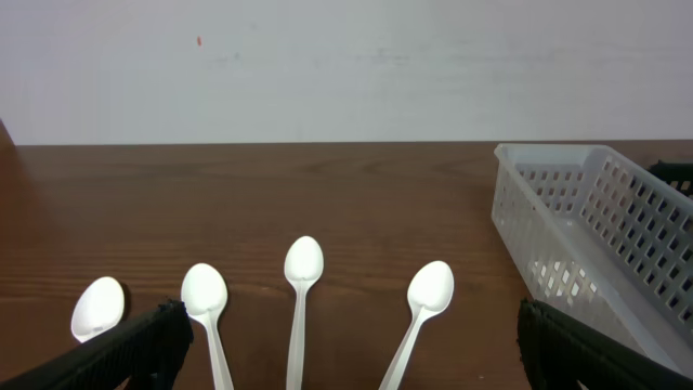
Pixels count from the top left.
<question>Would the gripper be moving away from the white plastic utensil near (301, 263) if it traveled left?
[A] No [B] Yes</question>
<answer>[A] No</answer>
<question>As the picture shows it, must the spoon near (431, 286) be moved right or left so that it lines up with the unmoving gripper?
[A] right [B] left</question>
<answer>[B] left</answer>
